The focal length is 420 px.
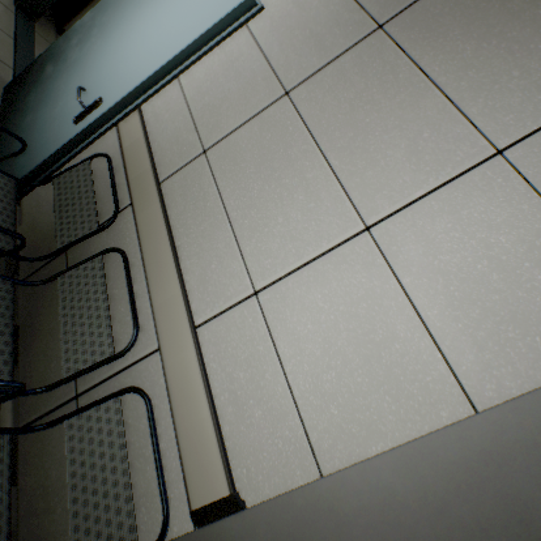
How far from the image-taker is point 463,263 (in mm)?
1322

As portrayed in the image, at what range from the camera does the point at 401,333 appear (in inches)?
53.2

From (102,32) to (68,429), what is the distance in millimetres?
2418

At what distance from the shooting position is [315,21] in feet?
6.29

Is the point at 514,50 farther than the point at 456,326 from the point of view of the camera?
Yes

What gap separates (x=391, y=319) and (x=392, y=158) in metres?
0.59

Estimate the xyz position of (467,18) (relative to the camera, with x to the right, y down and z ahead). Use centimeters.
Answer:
(76, -98, 155)

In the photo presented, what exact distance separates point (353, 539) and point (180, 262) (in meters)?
1.17

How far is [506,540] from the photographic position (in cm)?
109

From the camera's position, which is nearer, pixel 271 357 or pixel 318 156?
pixel 271 357

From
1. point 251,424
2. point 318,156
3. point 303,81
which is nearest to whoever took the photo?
point 251,424

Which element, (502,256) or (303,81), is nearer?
(502,256)

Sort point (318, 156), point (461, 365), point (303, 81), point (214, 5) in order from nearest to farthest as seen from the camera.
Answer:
point (461, 365), point (318, 156), point (303, 81), point (214, 5)

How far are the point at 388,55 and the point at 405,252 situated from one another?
2.86 ft

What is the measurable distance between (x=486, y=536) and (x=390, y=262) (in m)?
0.75

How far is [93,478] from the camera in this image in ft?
5.14

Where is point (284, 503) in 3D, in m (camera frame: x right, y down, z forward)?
(0.04, 0.68, 1.35)

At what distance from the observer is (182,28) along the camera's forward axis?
2.06m

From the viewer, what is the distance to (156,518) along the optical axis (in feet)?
5.14

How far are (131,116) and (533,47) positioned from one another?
6.39 ft

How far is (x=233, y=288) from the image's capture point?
1692 mm

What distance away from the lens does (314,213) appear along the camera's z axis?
162 cm

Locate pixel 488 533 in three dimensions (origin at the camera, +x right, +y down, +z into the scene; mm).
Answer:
(519, 620, 1109)
